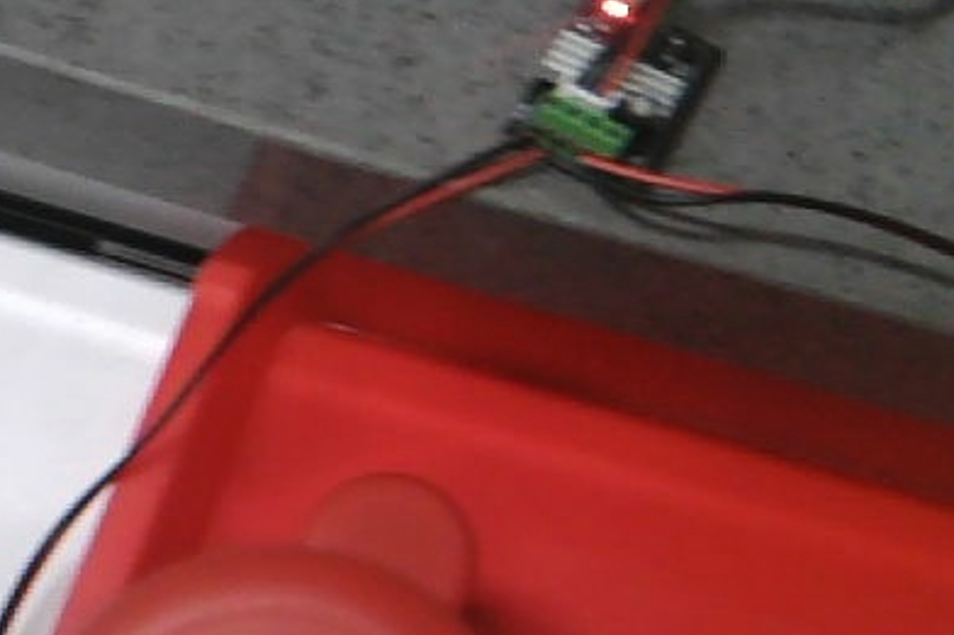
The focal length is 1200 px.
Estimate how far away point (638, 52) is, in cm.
27.0
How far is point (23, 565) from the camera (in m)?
0.322
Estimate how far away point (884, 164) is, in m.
0.277
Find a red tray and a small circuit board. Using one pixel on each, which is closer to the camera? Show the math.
Red tray: pixel (831, 592), depth ≈ 33.2 cm
Small circuit board: pixel (636, 125), depth ≈ 26.1 cm
Comparison: 26.1 < 33.2
Closer: small circuit board
